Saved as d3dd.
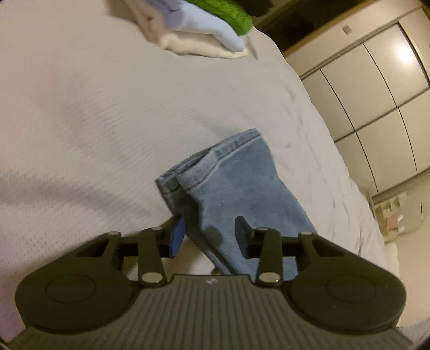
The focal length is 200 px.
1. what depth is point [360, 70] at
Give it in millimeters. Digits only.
1694
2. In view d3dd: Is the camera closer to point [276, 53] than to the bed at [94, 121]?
No
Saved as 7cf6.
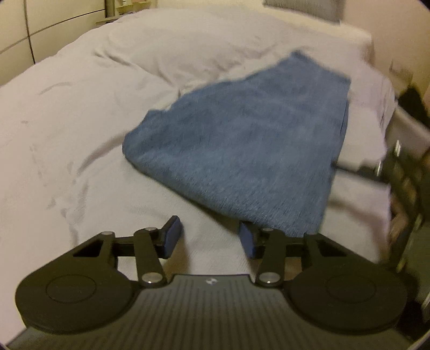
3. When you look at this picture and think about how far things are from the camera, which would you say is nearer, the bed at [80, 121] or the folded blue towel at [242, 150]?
folded blue towel
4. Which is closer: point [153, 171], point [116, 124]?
point [153, 171]
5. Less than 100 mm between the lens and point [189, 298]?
Yes
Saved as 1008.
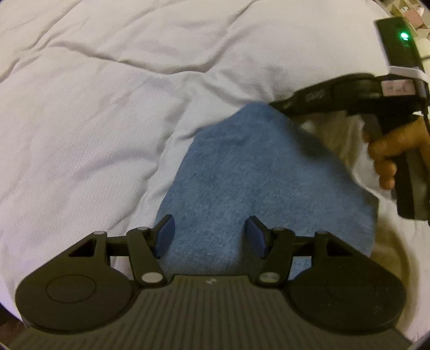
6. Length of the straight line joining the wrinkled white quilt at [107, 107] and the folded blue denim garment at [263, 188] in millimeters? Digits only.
187
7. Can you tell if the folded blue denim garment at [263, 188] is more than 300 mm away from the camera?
No
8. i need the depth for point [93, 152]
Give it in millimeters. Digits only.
182
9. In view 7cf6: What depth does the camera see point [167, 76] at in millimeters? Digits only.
399
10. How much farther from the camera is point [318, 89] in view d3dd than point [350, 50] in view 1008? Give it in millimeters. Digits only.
1912
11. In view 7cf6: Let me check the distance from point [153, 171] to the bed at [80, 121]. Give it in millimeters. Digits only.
217
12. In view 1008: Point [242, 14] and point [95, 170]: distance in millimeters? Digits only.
332
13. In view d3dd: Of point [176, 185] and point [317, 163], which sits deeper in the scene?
point [317, 163]
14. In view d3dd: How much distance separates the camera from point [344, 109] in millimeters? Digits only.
2068
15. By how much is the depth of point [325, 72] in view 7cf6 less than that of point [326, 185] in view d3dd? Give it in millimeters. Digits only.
199
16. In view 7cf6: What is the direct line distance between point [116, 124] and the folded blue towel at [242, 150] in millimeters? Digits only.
204
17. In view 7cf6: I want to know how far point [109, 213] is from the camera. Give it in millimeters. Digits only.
179
